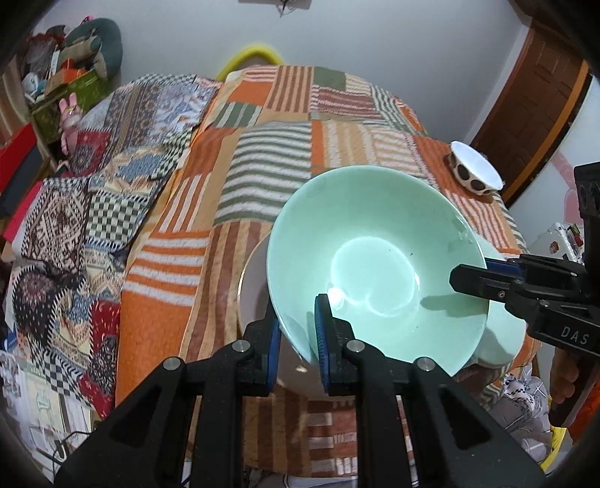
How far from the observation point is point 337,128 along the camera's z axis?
0.390 meters

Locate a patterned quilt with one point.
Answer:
(75, 210)

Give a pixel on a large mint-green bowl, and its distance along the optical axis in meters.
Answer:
[375,263], 0.166 meters

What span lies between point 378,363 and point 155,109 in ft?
2.770

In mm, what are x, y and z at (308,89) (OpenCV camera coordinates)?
(24, -470, 596)

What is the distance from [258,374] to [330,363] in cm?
2.5

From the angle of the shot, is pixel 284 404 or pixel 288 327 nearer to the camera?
pixel 288 327

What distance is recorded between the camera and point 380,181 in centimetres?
15.8

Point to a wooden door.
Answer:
[533, 98]

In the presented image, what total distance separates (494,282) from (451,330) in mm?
45

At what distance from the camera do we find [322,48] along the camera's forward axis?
1.069 meters

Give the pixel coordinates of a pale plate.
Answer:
(255, 285)

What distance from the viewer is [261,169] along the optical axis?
301 mm

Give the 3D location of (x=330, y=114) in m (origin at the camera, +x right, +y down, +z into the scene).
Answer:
(0.074, -0.323, 0.514)

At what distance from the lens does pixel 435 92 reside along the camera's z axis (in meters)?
1.373

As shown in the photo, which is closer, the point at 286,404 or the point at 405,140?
the point at 286,404

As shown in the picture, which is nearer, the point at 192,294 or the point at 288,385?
the point at 288,385

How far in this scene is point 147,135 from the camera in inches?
21.26

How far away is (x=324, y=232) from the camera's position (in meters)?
0.155

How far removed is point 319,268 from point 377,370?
0.094 metres

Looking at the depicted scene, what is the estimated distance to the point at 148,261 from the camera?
238 millimetres
